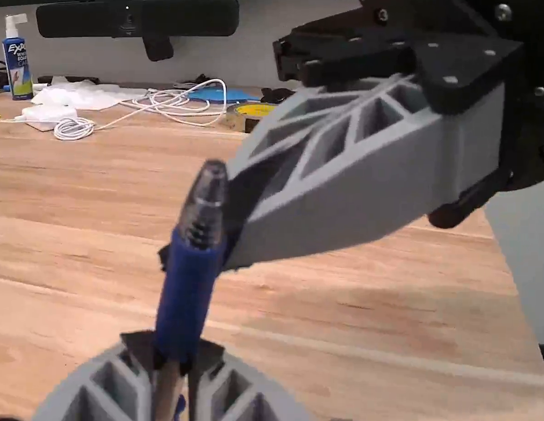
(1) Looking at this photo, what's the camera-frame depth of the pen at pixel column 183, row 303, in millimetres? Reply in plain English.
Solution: Roughly 97 mm.
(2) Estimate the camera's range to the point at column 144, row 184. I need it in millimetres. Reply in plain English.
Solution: The camera is 532 mm from the point at column 144, row 184.
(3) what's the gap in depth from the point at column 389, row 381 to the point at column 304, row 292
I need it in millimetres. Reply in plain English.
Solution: by 77 mm
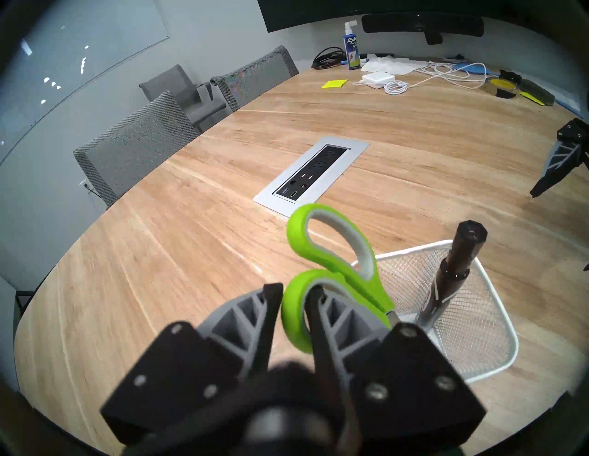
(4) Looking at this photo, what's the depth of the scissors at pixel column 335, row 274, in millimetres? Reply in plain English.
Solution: Roughly 118 mm.
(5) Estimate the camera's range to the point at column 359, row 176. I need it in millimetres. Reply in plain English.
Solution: The camera is 403 mm from the point at column 359, row 176.
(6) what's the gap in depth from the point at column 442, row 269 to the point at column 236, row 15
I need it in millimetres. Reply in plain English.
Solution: by 1092 mm
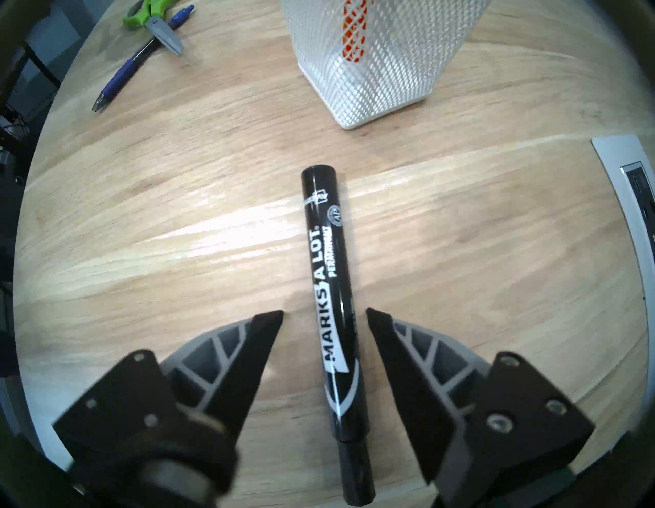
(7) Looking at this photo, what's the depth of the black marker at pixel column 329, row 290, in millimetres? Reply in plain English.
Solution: Roughly 106 mm.
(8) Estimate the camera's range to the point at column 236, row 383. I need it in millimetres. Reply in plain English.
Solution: The camera is 77 mm from the point at column 236, row 383.
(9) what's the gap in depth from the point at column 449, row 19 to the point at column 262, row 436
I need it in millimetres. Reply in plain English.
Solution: by 28 mm
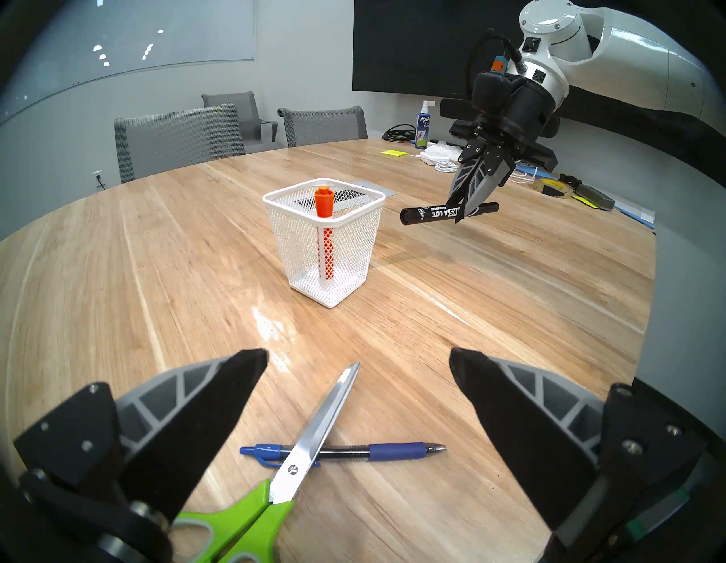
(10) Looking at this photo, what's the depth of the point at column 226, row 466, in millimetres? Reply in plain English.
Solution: Roughly 168 mm.
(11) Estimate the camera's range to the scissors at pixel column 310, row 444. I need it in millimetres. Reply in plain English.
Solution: The camera is 172 mm from the scissors at pixel column 310, row 444.
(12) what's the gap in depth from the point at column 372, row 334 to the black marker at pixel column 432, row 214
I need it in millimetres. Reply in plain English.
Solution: by 45 mm
